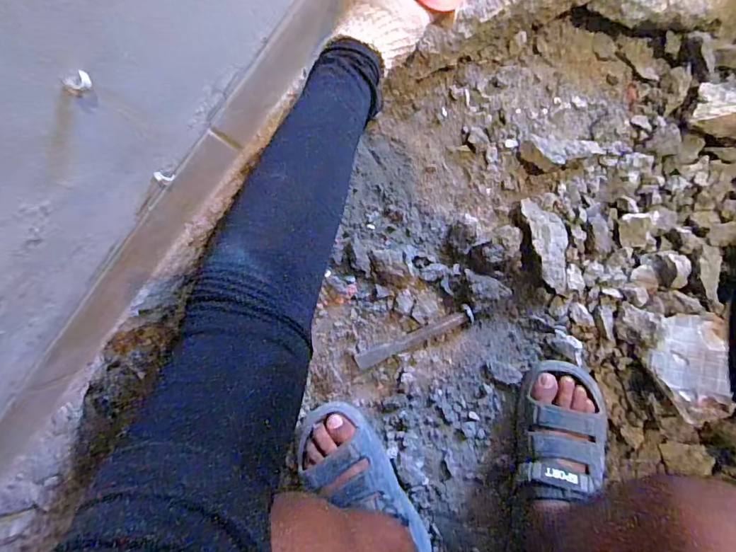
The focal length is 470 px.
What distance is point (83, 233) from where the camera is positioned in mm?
416

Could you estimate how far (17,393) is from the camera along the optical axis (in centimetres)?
51.6

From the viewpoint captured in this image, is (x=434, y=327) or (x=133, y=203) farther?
(x=434, y=327)

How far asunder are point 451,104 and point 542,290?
280mm

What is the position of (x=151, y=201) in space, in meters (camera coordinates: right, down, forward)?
(-0.206, -0.072, 0.471)

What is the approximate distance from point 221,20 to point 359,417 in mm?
483

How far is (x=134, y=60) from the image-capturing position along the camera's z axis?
327mm

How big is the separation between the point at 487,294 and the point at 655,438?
1.024ft

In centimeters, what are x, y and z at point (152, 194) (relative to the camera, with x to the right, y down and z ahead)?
(-20.2, -7.7, 46.5)

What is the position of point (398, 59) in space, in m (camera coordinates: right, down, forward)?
(0.030, -0.205, 0.439)

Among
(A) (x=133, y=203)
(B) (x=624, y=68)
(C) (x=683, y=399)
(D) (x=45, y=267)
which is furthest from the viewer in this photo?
(B) (x=624, y=68)

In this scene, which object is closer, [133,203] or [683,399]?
[133,203]

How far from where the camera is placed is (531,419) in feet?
1.915

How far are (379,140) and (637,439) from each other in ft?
1.777

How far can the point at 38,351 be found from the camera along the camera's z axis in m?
0.483

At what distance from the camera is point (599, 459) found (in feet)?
1.870

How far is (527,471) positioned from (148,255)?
1.711 ft

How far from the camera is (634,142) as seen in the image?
0.603 meters

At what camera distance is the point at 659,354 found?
0.540 metres

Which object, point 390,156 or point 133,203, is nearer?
point 133,203

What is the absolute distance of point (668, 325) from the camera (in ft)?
1.818

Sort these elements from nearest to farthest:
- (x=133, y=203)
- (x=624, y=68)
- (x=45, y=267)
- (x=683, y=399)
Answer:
1. (x=45, y=267)
2. (x=133, y=203)
3. (x=683, y=399)
4. (x=624, y=68)

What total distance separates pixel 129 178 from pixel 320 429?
382mm
